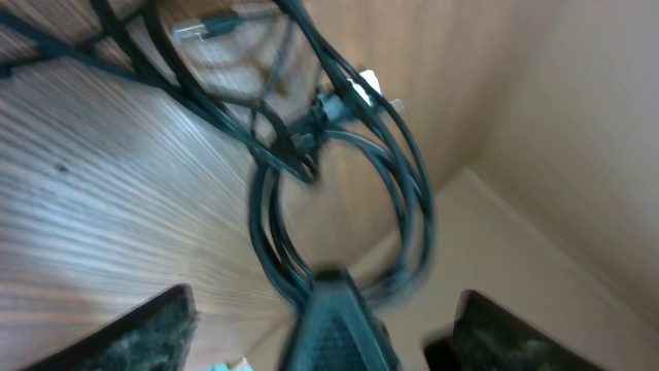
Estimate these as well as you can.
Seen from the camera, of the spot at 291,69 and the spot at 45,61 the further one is the spot at 291,69.
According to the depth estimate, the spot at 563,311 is 78.5 cm from the camera.
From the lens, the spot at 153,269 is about 28.0 cm away.
